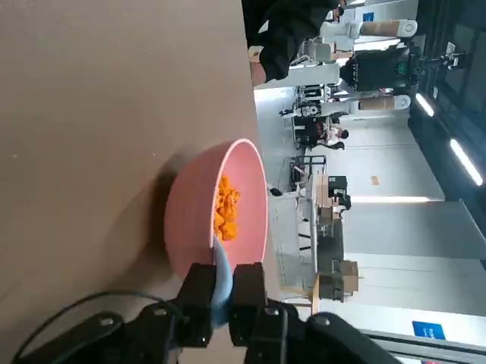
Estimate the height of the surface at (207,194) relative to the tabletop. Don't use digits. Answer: five centimetres
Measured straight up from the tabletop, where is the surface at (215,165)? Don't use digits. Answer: five centimetres
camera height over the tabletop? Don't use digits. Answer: thirteen centimetres
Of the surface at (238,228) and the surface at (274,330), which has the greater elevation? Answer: the surface at (274,330)
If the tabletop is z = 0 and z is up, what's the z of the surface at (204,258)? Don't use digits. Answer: five centimetres
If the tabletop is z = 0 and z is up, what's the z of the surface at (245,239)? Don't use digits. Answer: four centimetres
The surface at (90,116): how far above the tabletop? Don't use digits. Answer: zero centimetres
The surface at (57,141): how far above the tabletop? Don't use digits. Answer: zero centimetres
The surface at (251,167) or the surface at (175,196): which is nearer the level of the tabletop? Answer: the surface at (175,196)
